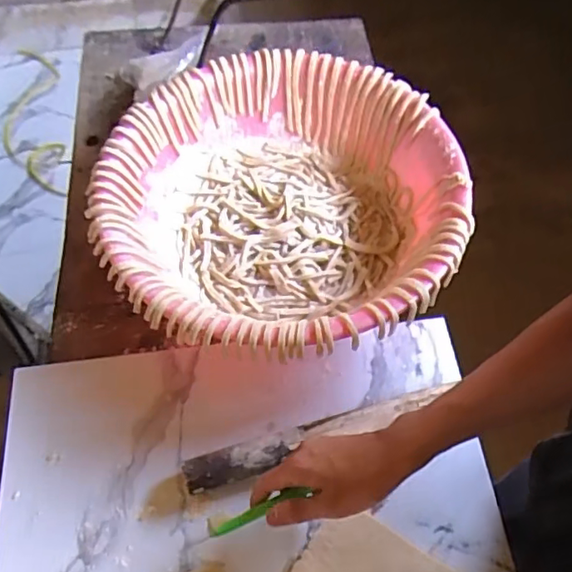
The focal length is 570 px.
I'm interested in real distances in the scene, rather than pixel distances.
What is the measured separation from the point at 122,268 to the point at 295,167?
0.31 m

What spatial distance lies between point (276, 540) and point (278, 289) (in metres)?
0.28

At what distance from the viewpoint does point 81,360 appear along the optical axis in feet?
2.15

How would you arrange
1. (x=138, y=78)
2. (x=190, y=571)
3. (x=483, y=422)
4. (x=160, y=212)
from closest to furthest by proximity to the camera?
1. (x=483, y=422)
2. (x=190, y=571)
3. (x=160, y=212)
4. (x=138, y=78)

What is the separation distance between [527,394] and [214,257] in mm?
410

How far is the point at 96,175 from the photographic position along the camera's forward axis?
640mm

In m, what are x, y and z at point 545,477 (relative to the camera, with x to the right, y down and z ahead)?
(0.244, 0.180, 0.522)

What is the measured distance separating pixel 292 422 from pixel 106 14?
205.9 cm

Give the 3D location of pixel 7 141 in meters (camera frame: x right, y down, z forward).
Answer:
(-0.962, -0.499, 1.990)

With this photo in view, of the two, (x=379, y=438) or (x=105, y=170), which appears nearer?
(x=379, y=438)

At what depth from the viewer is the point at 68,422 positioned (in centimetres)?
61.2

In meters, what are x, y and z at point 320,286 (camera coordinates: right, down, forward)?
(0.043, 0.000, 0.687)

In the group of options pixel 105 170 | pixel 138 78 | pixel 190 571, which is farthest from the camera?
pixel 138 78

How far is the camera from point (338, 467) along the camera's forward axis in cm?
46.7

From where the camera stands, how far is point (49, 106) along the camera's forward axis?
2.10m

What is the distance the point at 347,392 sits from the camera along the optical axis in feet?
2.06

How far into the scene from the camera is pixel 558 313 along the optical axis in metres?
0.44

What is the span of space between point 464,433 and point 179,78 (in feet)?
1.79

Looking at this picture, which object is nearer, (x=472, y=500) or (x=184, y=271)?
(x=472, y=500)

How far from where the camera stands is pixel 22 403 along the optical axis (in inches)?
24.61

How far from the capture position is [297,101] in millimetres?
779

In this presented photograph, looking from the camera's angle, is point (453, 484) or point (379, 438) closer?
point (379, 438)

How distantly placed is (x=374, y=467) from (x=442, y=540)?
155 millimetres
